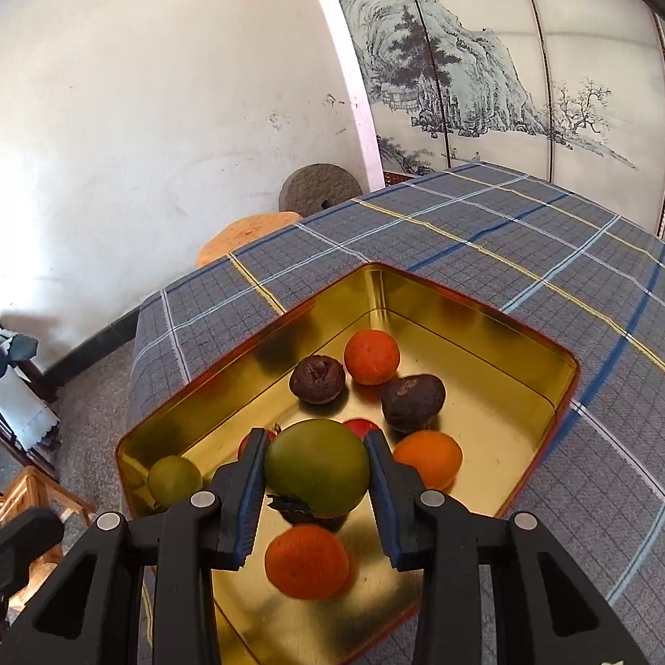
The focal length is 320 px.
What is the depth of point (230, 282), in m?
0.382
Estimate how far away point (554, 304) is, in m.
0.229
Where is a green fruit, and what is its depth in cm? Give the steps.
Location: (315, 461)
Opposite edges: (275, 438), (365, 493)
Apparent size = √((365 − 275)² + (493 − 438)²) = 105 px
Physical size ≈ 3.5 cm
Distance from the camera = focal length × physical size ÷ apparent size = 320 × 3.5 ÷ 105 = 10.7 cm
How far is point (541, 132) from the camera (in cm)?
67.0
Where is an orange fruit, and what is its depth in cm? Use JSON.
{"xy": [431, 451], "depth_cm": 14.7}
